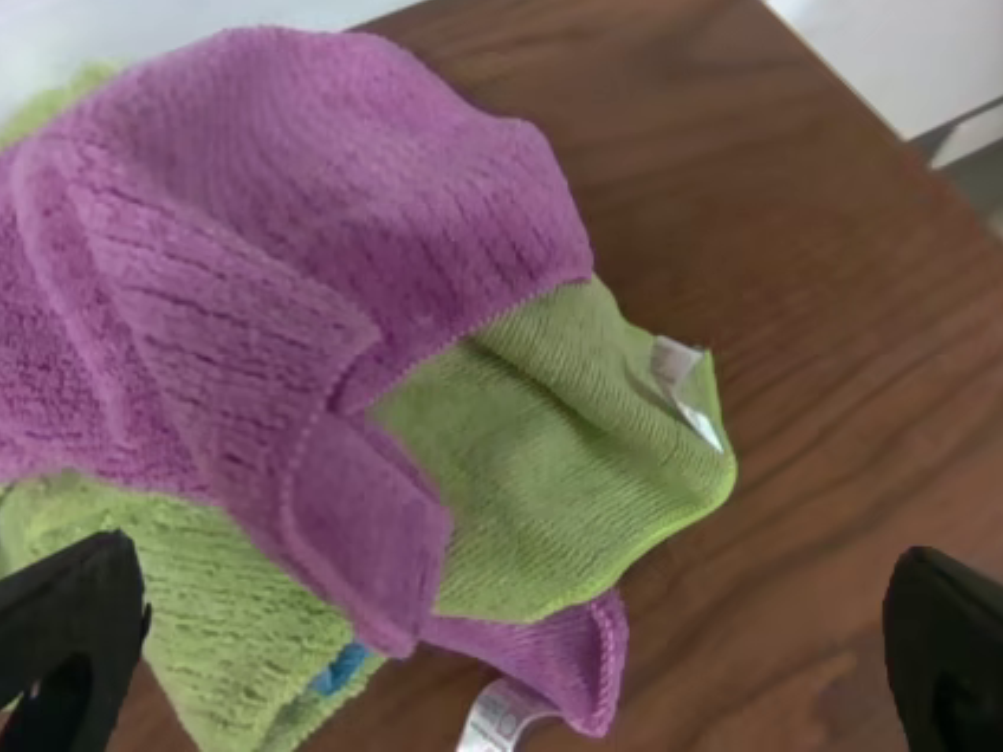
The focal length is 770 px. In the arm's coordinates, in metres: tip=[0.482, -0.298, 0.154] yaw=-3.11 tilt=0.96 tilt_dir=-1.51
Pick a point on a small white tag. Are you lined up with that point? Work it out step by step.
Small white tag: pixel (507, 708)
Going straight down, the gripper lands at: (533, 694)
Offset right in the image ≈ -0.007 m
Offset up in the image ≈ -0.004 m
Image right, in the arm's axes = (cos(yaw), sin(yaw)) = (cos(-3.11), sin(-3.11)) = (-1.000, -0.032)
Image up, in the arm's axes = (-sin(yaw), cos(yaw)) = (0.032, -1.000)
Move = offset right × image right + offset up × image up = -0.007 × (-1.000, -0.032) + (-0.004) × (0.032, -1.000) = (0.007, 0.004) m
New position = tip + move = (0.482, -0.298) + (0.007, 0.004) = (0.489, -0.294) m
Length of the move = √(0.007² + 0.004²) = 0.008 m
Lined up (within 0.02 m)? 0.008 < 0.02, so yes
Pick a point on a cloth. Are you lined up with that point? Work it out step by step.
Cloth: pixel (150, 310)
Going straight down, the gripper lands at: (533, 694)
Offset right in the image ≈ -0.070 m
Offset up in the image ≈ 0.057 m
Image right, in the arm's axes = (cos(yaw), sin(yaw)) = (cos(-3.11), sin(-3.11)) = (-1.000, -0.032)
Image up, in the arm's axes = (-sin(yaw), cos(yaw)) = (0.032, -1.000)
Move = offset right × image right + offset up × image up = -0.070 × (-1.000, -0.032) + 0.057 × (0.032, -1.000) = (0.072, -0.055) m
New position = tip + move = (0.482, -0.298) + (0.072, -0.055) = (0.554, -0.353) m
Length of the move = √(0.072² + (-0.055)²) = 0.091 m
Lined up (within 0.02 m)? 0.091 ≥ 0.02, so no
